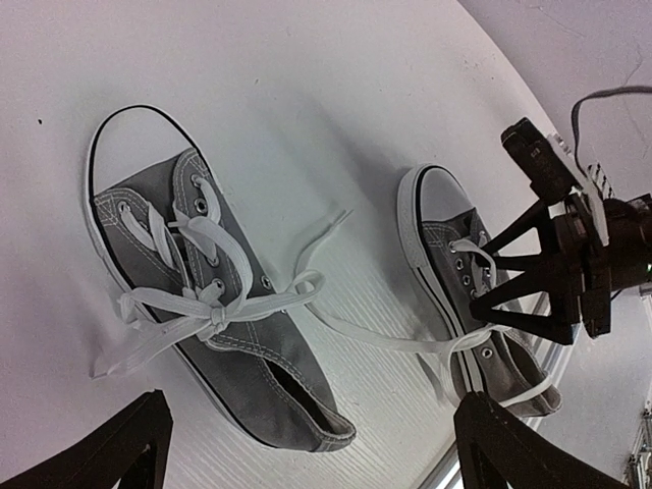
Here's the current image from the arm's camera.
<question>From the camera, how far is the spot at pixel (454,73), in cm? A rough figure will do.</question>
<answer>That's 41 centimetres.</answer>
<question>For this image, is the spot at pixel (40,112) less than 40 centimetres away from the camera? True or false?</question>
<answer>true</answer>
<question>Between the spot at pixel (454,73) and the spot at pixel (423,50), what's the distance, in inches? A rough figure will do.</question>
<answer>approx 2 inches</answer>
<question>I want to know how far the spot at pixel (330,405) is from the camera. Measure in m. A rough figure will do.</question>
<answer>0.18 metres, roughly.</answer>
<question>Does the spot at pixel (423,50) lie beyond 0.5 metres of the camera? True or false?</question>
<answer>false</answer>
